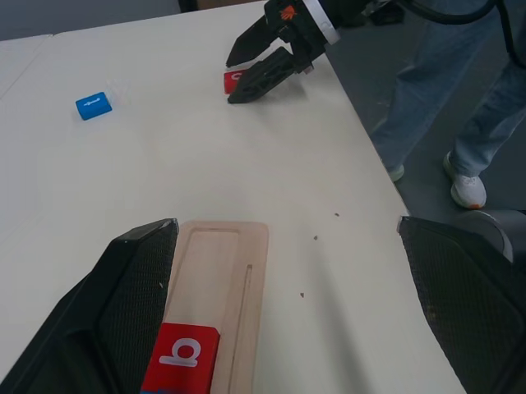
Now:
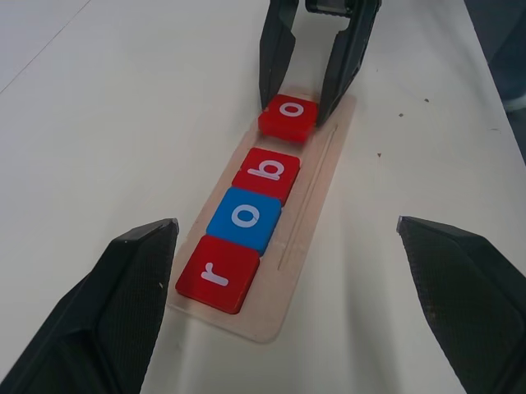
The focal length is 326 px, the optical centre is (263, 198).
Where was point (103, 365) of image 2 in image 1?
on the gripper
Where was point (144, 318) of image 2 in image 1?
on the gripper
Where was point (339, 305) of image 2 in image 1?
out of view
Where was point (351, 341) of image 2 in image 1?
out of view
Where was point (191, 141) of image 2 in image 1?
hidden
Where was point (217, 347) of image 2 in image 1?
out of view
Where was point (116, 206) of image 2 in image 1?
out of view
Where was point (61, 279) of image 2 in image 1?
out of view
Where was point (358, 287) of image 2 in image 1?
out of view
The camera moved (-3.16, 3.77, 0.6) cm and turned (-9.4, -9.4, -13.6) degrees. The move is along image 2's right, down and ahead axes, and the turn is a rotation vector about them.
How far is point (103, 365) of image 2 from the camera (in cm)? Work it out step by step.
Match in image 1: it moves with the camera, so can't triangulate
Depth by eye ≈ 6.1 cm
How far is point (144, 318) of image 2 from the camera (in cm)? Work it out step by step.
Match in image 1: it moves with the camera, so can't triangulate
Depth by eye ≈ 7.6 cm
